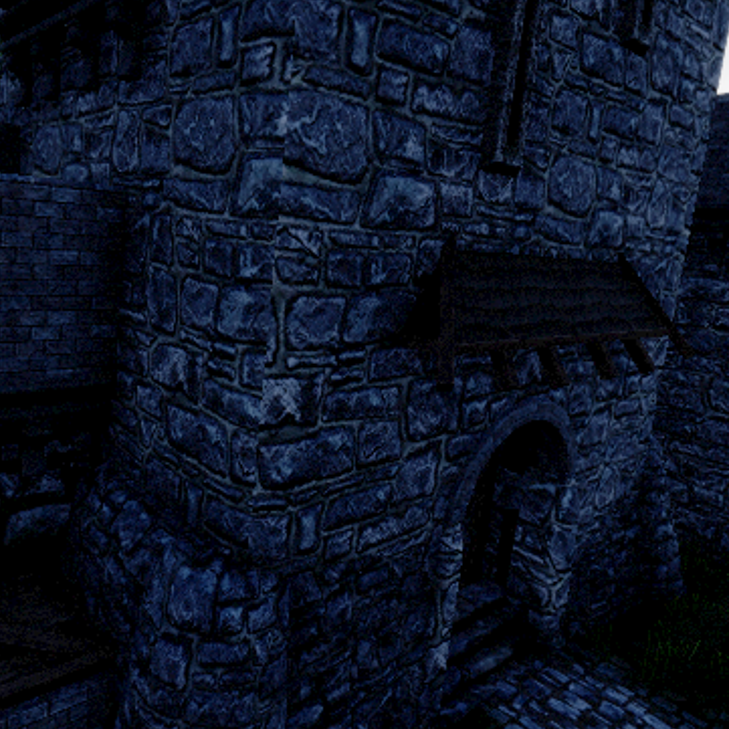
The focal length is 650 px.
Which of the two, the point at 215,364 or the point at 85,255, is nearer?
the point at 215,364

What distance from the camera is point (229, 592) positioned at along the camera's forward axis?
633 cm

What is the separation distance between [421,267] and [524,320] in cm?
161

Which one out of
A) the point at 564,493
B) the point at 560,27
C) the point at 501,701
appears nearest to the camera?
the point at 560,27

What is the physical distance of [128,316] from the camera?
25.9 feet

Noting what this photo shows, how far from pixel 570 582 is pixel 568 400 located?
3.52 meters

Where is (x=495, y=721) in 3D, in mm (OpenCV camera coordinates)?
(1720, 4911, 9613)

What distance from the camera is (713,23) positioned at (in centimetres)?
1150

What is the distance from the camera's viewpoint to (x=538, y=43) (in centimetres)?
786

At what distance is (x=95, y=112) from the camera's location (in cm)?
823

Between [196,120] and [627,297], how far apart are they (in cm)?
717

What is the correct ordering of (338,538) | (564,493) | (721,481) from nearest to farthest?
(338,538) → (564,493) → (721,481)

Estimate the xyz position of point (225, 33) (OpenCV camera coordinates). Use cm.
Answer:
(-139, -330, 612)

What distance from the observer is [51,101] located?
931cm

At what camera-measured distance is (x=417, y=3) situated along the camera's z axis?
6.46m

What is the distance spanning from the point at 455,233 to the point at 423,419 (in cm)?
224

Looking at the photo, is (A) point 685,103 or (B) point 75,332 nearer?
(B) point 75,332

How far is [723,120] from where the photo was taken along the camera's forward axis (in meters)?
15.9

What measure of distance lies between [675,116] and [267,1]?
8102 mm

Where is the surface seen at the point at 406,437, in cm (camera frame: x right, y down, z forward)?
(45, 85, 793)

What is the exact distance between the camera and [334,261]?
642cm

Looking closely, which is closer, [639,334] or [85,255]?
[85,255]

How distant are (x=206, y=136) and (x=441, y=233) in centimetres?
285
